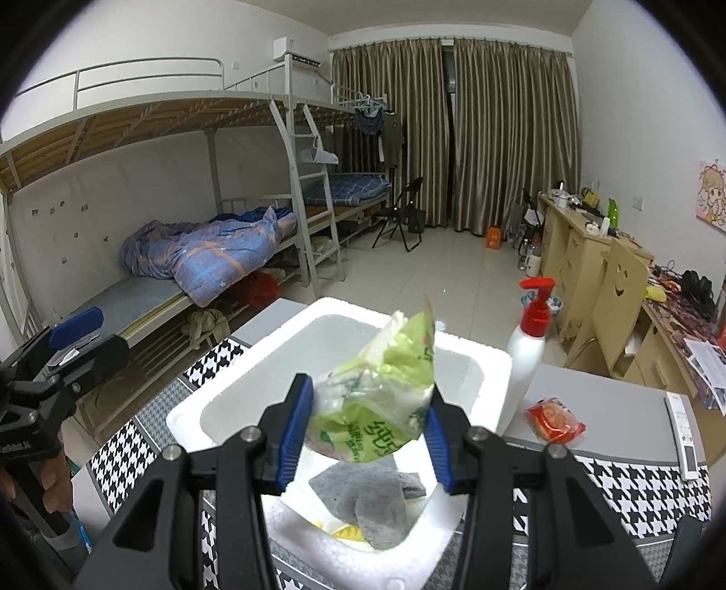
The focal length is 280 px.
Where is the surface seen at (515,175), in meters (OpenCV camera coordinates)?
(1.884, -1.660, 2.784)

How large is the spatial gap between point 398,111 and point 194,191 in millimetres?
2681

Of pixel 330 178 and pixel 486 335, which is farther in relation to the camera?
pixel 330 178

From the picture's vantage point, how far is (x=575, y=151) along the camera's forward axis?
2.204 meters

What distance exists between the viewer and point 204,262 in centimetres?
119.1

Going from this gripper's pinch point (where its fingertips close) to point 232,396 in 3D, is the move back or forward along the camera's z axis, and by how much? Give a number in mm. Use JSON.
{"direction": "forward", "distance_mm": 39}

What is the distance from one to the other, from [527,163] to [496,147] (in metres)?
0.447

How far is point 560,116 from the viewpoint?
208.6 centimetres

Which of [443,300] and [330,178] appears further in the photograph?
[330,178]

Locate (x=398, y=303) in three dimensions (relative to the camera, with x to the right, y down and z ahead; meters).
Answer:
(0.252, -0.044, 1.992)

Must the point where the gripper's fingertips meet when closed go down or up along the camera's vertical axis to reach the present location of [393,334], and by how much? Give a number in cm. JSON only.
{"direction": "up", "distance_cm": 2.7}

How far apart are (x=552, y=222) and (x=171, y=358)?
306.9 cm

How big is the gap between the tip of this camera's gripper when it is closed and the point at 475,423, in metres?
0.066

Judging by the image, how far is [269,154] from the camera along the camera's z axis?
2.605 meters

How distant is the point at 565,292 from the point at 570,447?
170.1cm

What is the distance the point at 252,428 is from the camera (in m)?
0.076

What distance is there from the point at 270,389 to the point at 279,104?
200.6 cm

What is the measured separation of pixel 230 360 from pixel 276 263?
207.4cm

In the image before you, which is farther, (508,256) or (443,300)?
(508,256)

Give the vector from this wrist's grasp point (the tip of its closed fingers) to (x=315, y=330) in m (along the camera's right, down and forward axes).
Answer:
(-0.042, -0.019, 0.101)

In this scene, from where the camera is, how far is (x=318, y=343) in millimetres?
236

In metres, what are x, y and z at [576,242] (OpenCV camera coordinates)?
(1.342, -0.425, 1.338)

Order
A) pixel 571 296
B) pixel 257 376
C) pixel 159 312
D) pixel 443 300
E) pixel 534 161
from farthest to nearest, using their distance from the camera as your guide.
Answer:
1. pixel 534 161
2. pixel 443 300
3. pixel 571 296
4. pixel 159 312
5. pixel 257 376

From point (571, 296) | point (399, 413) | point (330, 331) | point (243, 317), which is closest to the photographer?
point (399, 413)

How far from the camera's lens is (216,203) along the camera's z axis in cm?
219.9

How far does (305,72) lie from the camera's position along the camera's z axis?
258.5cm

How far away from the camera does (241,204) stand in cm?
224.4
